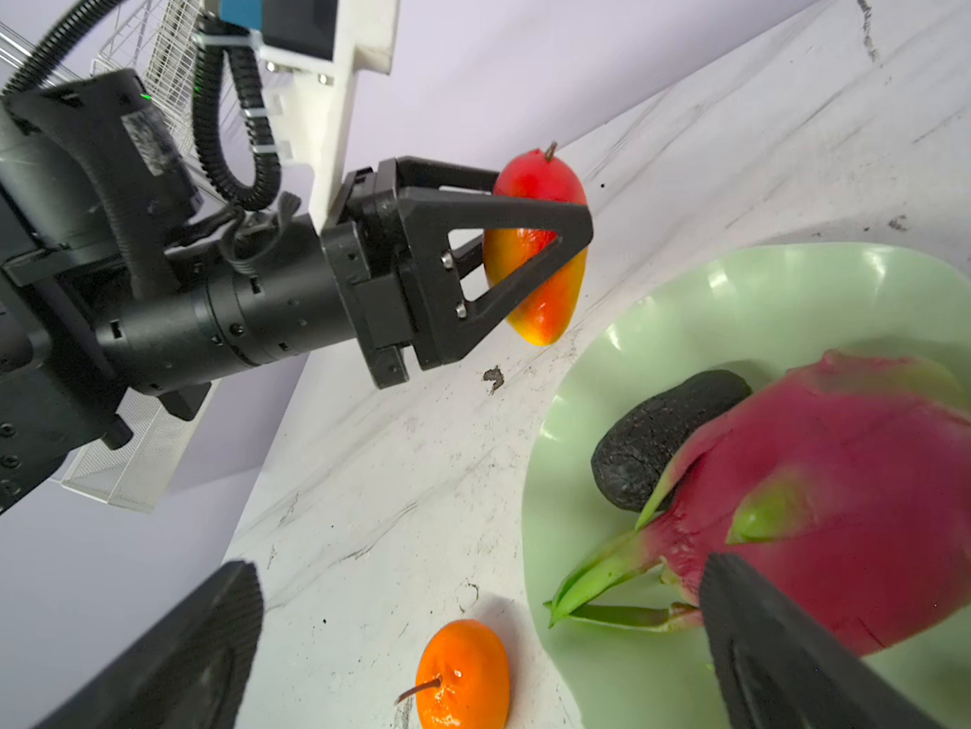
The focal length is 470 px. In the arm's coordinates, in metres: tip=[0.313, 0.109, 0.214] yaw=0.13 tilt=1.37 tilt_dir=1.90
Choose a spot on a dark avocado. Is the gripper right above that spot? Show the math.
Dark avocado: at (634, 451)
Going straight down, the gripper lands at: (813, 709)
Offset right in the picture ≈ -0.021 m
Offset up in the picture ≈ 0.096 m
Picture right, in the arm's axes = (cos(yaw), sin(yaw)) = (cos(0.13), sin(0.13)) = (0.992, 0.130)
Picture up, in the arm's axes = (-sin(yaw), cos(yaw)) = (-0.130, 0.992)
Move = offset right * picture right + offset up * picture up = -0.021 * (0.992, 0.130) + 0.096 * (-0.130, 0.992) = (-0.033, 0.093) m
Target = tip + move = (0.313, 0.109) + (-0.033, 0.093) = (0.280, 0.202) m
Distance to move = sqrt((-0.033)^2 + 0.093^2) = 0.099 m
Lined up (within 0.02 m)? 0.099 >= 0.02, so no
